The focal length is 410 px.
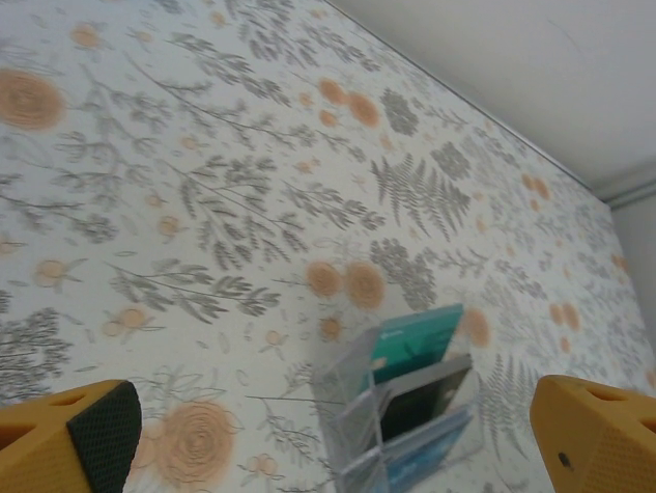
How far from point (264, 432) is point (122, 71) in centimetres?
25.9

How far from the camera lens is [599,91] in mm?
627

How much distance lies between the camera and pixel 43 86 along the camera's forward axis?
24.3 cm

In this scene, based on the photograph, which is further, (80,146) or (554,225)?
(554,225)

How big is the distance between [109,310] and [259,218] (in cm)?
12.0

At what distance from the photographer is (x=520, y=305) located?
0.477 m

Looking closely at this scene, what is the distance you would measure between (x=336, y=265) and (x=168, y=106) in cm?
17.3

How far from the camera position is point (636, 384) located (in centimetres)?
58.8

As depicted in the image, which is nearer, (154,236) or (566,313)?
(154,236)

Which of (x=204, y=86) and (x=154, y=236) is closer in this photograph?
(x=154, y=236)

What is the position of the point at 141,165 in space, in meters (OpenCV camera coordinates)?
(-0.121, -0.053, 0.263)

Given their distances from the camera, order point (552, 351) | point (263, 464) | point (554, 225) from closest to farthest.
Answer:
point (263, 464) < point (552, 351) < point (554, 225)

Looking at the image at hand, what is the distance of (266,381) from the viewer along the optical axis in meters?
0.263

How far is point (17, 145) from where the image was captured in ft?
0.737

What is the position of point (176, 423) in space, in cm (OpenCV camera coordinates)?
(-8.4, 9.8, 22.4)

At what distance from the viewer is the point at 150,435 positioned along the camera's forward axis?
215 millimetres

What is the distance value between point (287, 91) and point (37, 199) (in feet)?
0.732

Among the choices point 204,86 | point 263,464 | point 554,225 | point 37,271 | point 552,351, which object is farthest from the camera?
point 554,225

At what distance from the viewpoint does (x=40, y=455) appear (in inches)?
2.55

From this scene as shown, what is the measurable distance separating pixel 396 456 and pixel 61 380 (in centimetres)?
18.7

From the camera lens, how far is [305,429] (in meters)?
0.267

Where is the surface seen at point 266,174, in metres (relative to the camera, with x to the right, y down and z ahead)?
(-0.048, -0.056, 0.321)

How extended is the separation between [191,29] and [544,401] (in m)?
0.355
